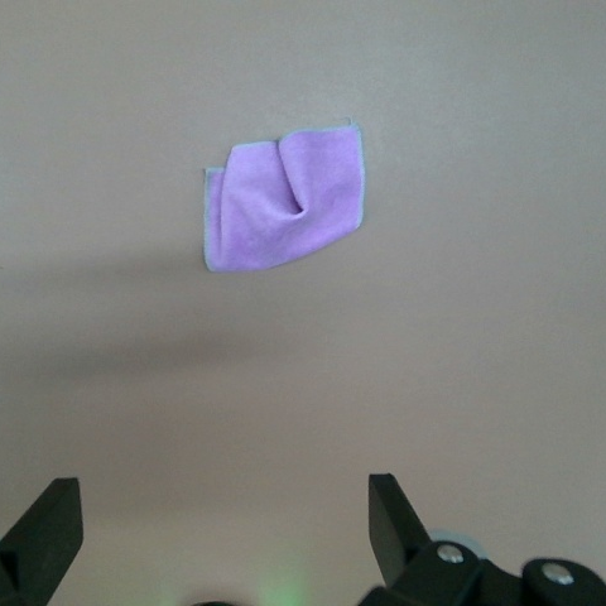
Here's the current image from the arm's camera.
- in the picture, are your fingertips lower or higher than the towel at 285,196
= lower
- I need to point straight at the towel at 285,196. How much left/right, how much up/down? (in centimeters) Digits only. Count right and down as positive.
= (4.3, -13.3)
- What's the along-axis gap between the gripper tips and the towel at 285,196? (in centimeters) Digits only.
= 37.5
